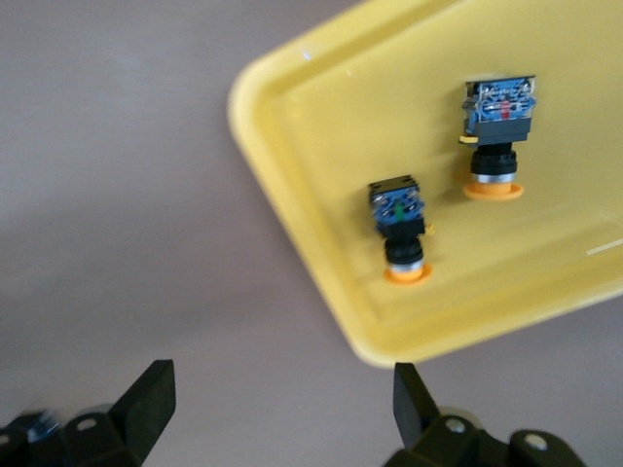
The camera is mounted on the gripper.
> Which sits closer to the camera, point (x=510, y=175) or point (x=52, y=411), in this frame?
point (x=510, y=175)
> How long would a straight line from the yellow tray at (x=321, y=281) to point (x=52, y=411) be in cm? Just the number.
34.5
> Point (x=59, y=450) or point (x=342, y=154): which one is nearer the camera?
point (x=59, y=450)
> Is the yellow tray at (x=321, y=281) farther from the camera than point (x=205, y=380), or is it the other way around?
point (x=205, y=380)
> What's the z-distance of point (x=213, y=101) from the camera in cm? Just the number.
26.6
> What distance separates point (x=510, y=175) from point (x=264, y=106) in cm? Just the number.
17.1
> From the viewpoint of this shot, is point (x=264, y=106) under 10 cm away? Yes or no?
No.
